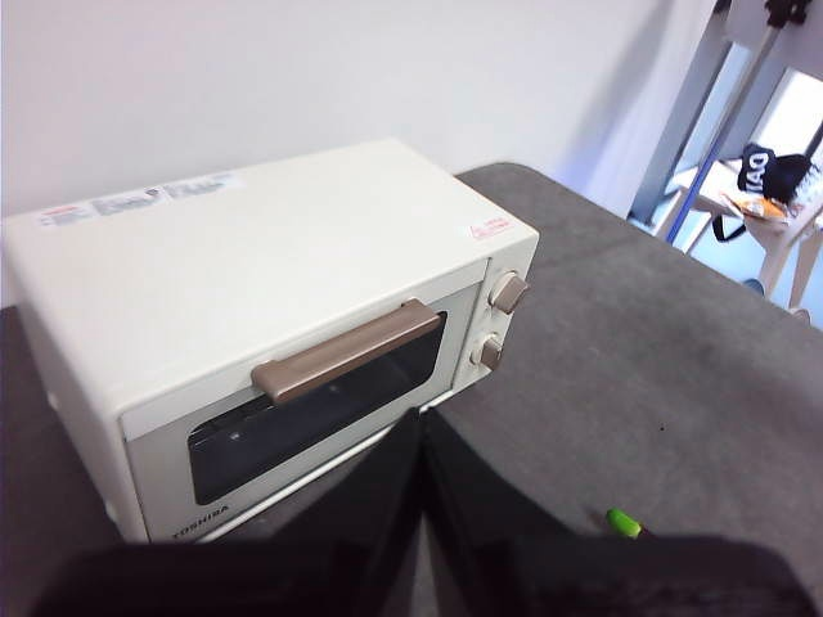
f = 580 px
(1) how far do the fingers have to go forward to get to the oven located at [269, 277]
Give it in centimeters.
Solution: roughly 28.0 cm
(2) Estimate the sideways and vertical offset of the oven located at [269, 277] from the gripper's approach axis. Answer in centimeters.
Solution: 10.6 cm to the left and 4.9 cm down
